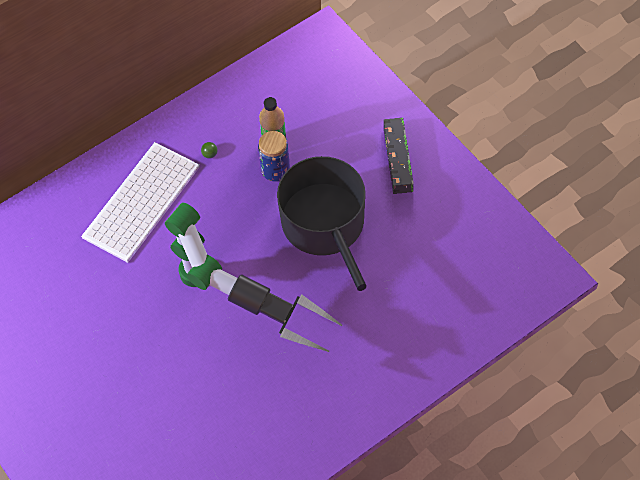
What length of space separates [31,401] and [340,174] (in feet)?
2.836

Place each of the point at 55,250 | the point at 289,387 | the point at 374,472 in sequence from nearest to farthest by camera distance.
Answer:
the point at 289,387 < the point at 55,250 < the point at 374,472

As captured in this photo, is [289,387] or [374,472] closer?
[289,387]

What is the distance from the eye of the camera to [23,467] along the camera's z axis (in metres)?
2.759

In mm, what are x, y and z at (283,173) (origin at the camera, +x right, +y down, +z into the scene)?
(-86, -157, 3064)

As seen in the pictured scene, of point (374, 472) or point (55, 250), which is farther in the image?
point (374, 472)

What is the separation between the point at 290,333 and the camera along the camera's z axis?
273.7cm

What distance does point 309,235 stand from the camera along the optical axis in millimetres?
2909

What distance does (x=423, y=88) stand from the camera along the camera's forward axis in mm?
4066

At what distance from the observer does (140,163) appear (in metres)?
3.109

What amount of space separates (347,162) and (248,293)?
0.532 metres

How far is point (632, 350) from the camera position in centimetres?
361.1

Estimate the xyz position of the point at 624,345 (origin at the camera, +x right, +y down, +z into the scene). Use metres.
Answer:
(0.847, 0.294, 3.619)

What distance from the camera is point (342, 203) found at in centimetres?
304.9

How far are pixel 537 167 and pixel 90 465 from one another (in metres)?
1.766

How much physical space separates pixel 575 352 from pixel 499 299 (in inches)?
30.67

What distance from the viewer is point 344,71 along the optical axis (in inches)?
127.58
